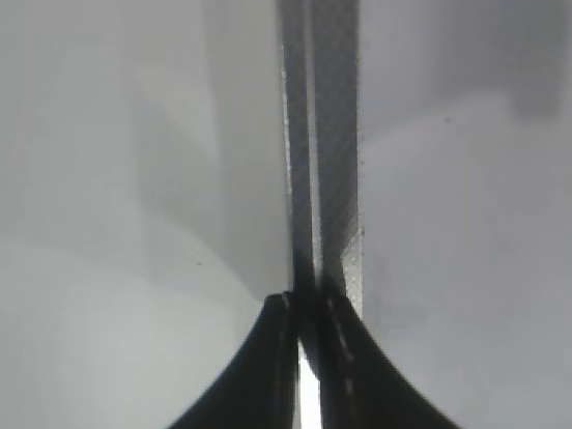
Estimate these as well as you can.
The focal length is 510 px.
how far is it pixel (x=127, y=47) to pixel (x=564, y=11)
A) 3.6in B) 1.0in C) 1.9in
A
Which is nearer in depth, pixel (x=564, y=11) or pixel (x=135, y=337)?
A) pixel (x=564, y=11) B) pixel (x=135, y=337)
A
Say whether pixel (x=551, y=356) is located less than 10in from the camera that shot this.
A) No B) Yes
B
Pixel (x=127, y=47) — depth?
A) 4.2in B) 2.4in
A
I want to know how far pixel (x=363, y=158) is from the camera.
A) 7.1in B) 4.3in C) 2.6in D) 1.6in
B
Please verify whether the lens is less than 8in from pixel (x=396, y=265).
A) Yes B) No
A
